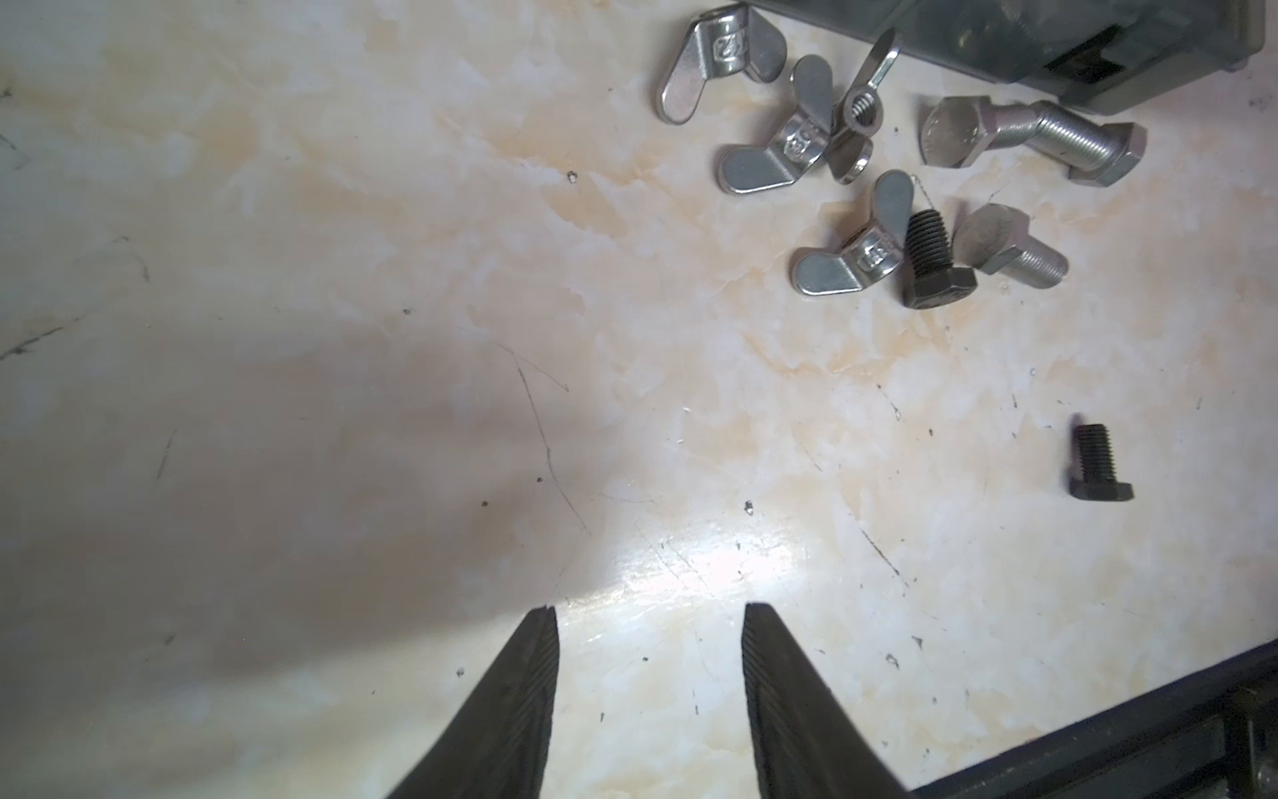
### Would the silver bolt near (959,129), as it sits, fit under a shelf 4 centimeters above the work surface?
yes

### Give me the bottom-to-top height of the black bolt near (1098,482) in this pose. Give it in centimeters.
1.6 centimeters

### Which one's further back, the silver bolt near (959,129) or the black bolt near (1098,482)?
the black bolt

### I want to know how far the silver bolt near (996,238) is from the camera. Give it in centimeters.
17.8 centimeters

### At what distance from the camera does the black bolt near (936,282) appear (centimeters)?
17.1 centimeters

